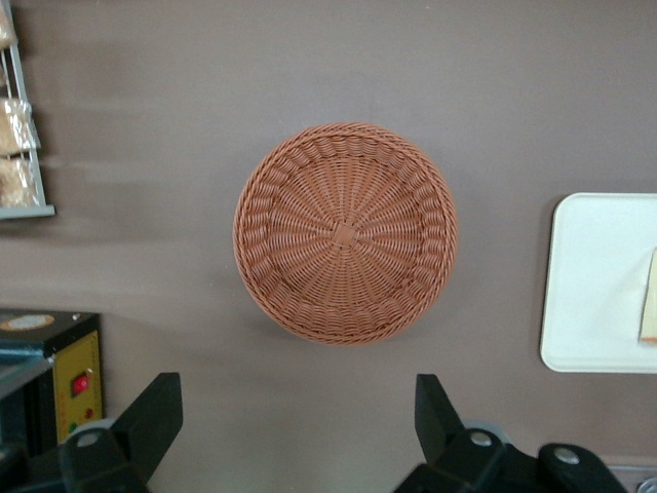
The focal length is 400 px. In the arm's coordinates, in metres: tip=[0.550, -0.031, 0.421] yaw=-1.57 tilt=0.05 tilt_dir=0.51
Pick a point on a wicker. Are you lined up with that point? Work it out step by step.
Wicker: pixel (345, 226)
Spot straight below the gripper: (328, 253)
Gap right in the picture ≈ 0.025 m
Gap up in the picture ≈ 0.038 m
Picture right, in the arm's axes = (cos(yaw), sin(yaw)) = (cos(-1.57), sin(-1.57)) = (0.001, -1.000)
Picture up, in the arm's axes = (-sin(yaw), cos(yaw)) = (1.000, 0.001)
Move = gap right × picture right + gap up × picture up = 0.025 × (0.001, -1.000) + 0.038 × (1.000, 0.001) = (0.038, -0.025) m
Target = tip + move = (0.550, -0.031) + (0.038, -0.025) = (0.588, -0.056) m
Distance to move = √(0.038² + (-0.025)²) = 0.045 m
Lined up (within 0.02 m)? 0.045 ≥ 0.02, so no
